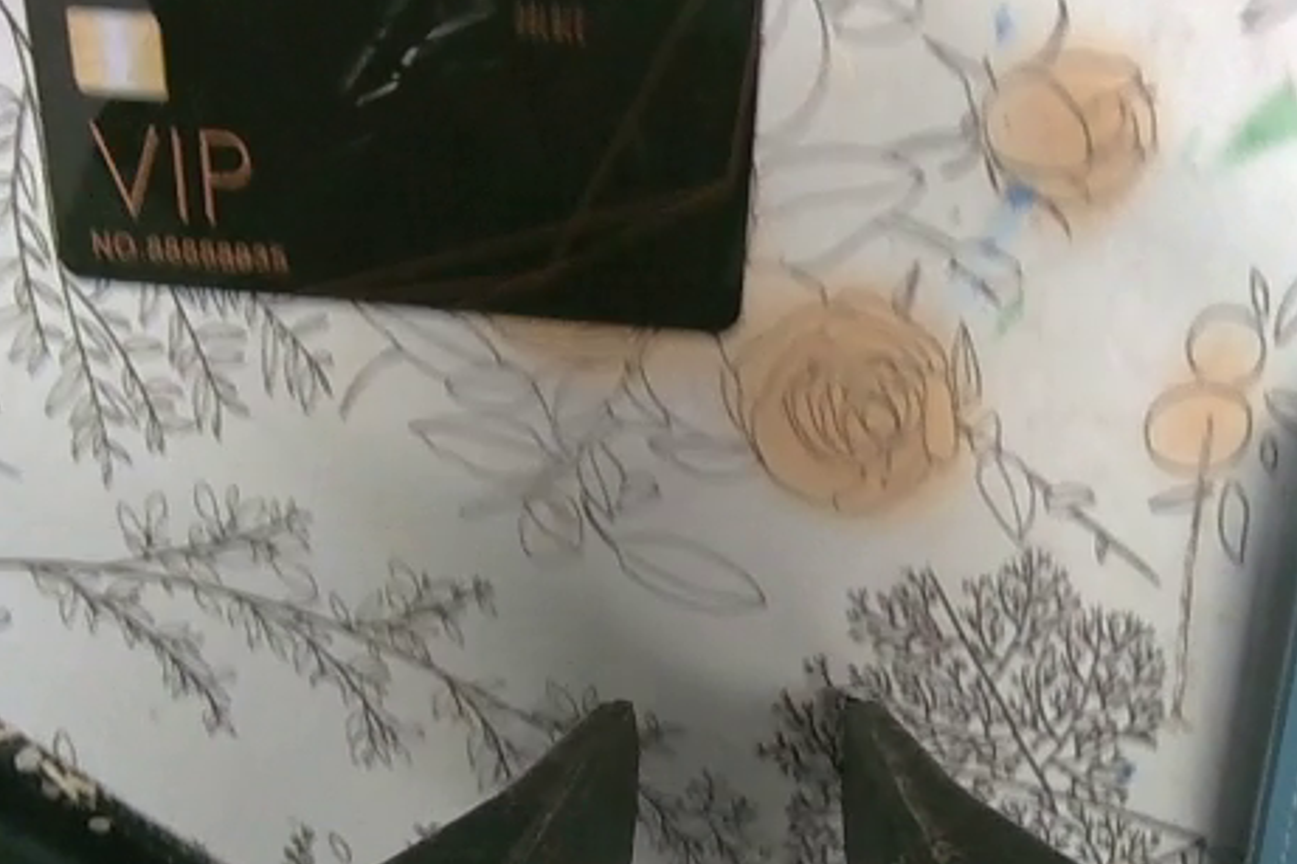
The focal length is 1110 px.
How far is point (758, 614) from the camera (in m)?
0.148
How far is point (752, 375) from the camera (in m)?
0.136
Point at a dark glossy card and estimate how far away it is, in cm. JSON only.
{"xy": [437, 102], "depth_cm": 12.7}
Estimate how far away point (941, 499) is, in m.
0.140
